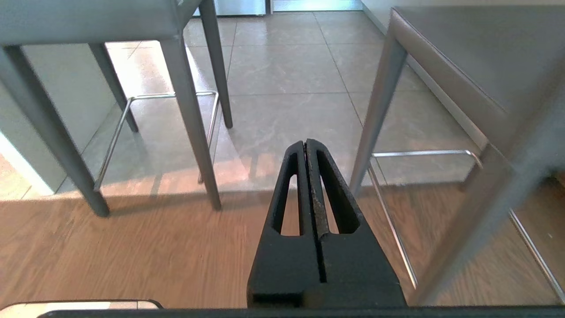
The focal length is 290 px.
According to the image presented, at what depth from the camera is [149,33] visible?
1.648 feet

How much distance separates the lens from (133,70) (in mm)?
1500

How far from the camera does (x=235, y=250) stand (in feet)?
2.55

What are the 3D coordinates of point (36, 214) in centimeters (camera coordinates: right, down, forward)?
(-74.9, 16.5, 84.9)

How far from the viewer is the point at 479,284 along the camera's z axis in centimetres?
71.4

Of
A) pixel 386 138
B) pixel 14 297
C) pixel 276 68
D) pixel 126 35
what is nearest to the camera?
pixel 126 35

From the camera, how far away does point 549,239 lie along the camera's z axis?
0.80 meters

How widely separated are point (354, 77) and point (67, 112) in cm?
123.7

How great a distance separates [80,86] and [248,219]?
80.8 centimetres

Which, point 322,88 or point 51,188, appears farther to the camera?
point 322,88

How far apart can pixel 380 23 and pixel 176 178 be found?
1.61m

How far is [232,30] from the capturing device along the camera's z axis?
1.92 m

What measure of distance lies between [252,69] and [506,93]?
1358 millimetres

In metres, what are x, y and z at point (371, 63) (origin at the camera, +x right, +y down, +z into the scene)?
(0.480, -0.531, 1.564)

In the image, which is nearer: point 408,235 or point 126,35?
point 126,35

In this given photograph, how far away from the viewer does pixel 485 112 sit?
312 millimetres

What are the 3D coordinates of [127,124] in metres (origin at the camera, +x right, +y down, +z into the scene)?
(-0.648, -0.148, 1.167)

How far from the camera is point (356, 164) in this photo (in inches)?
32.04

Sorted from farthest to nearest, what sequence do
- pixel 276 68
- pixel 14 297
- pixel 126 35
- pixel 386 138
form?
pixel 276 68, pixel 386 138, pixel 14 297, pixel 126 35

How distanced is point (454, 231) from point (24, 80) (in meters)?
0.80

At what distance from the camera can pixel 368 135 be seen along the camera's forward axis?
728 millimetres

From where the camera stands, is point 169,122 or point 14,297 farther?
point 169,122

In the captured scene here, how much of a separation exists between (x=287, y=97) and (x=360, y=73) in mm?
447
